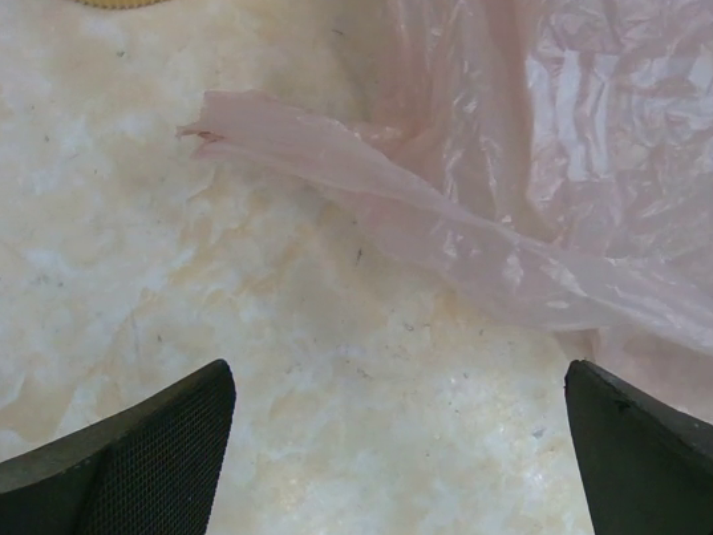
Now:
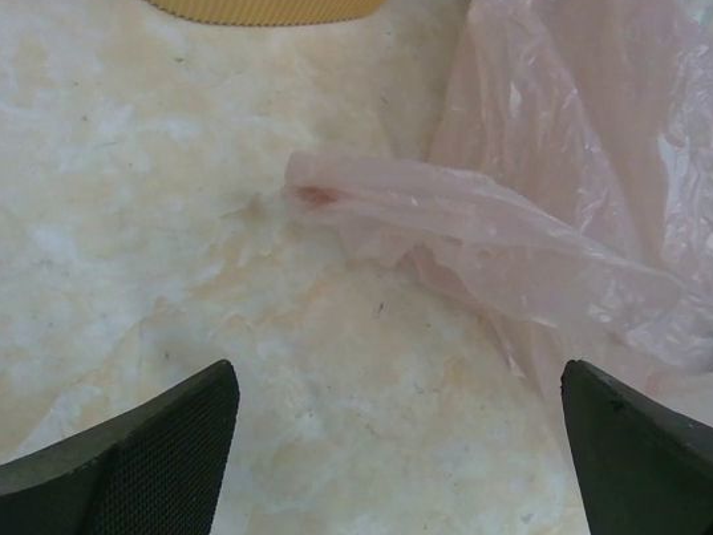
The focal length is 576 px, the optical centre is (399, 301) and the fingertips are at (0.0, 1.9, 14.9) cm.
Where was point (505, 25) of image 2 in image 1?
out of view
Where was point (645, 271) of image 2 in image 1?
[509, 233]
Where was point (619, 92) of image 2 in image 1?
[518, 1]
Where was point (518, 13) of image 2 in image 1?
out of view
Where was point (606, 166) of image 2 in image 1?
[485, 93]
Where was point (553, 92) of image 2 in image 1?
[443, 3]
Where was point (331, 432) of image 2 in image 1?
[322, 381]
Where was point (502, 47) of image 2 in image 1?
out of view
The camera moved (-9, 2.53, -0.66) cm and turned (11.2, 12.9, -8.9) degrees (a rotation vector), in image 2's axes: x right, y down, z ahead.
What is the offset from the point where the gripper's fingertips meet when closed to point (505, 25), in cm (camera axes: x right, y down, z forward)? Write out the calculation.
Match in image 1: out of view, so can't triangulate
Depth: about 27.9 cm
Right of the camera = (x - centre x) * depth / focal length = (505 - 399) * 27.9 / 576 = 5.1 cm
Down from the camera = (y - centre y) * depth / focal length = (25 - 301) * 27.9 / 576 = -13.4 cm
From the fingertips = (right, down, depth) - fingertips = (5.1, -13.4, 27.9) - (0.0, 1.9, 14.9) = (5.1, -15.3, 13.0) cm
Would the fingertips close on that exact spot? no
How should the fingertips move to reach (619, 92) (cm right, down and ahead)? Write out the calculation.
Match in image 1: (518, 1)
Lens distortion: small
With the camera's turn undone = (518, 1) rotated by (-11.2, -12.9, 8.9) degrees = (415, 148)
Shift in x = 415 - 619 = -204 px
Pixels from centre = 415 - 399 = 16 px
Depth = (focal length * move right - pixels from centre * move ahead) / shift = (576 * (-9) - 16 * (-0.66)) / (-204) = (-5184 - (-10.56)) / (-204) = -5173.44 / (-204) = 25.4 cm
Right of the camera = (x - centre x) * depth / focal length = (619 - 399) * 25.4 / 576 = 9.7 cm
Down from the camera = (y - centre y) * depth / focal length = (92 - 301) * 25.4 / 576 = -9.2 cm
From the fingertips = (right, down, depth) - fingertips = (9.7, -9.2, 25.4) - (0.0, 1.9, 14.9) = (9.7, -11.1, 10.5) cm
Would the fingertips close on that exact spot? no
